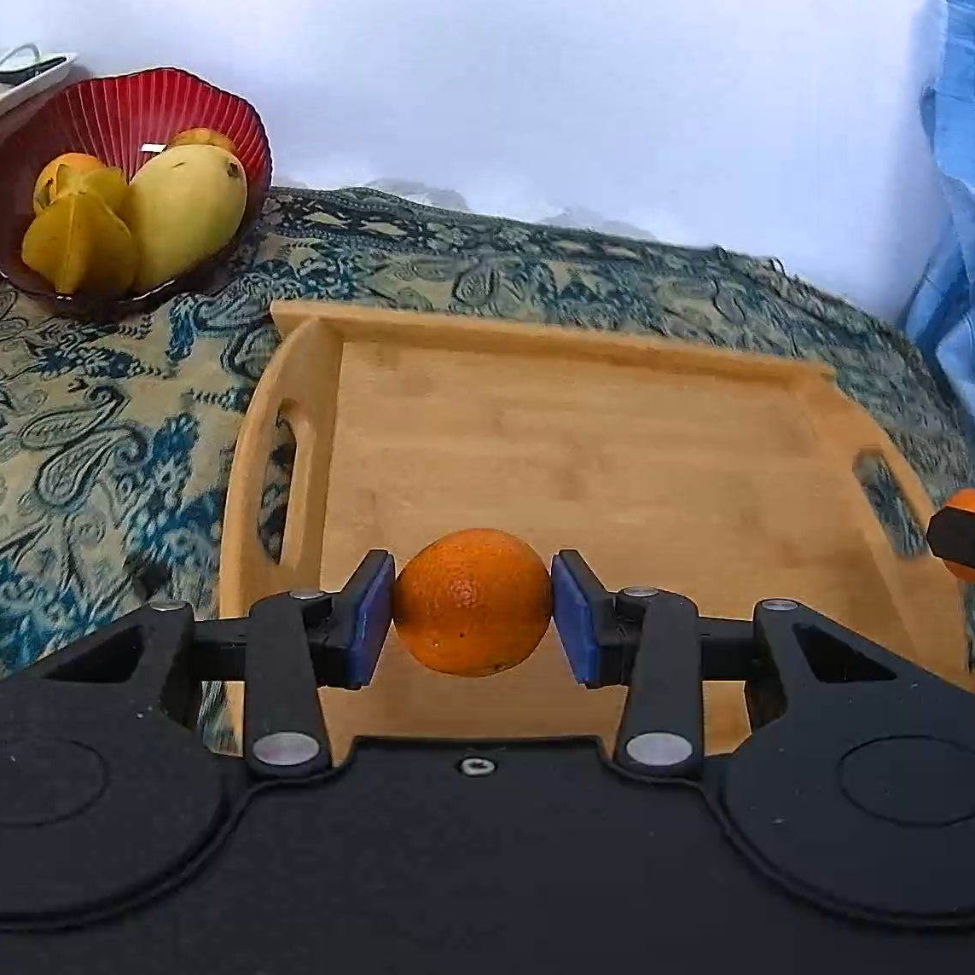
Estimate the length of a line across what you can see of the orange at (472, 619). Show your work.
True size: about 3.3 cm
Edges: (472, 529), (472, 676)
Apparent size = 676 - 529 = 147 px
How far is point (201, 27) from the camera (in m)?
0.48
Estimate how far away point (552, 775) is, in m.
0.06
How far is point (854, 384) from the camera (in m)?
0.46
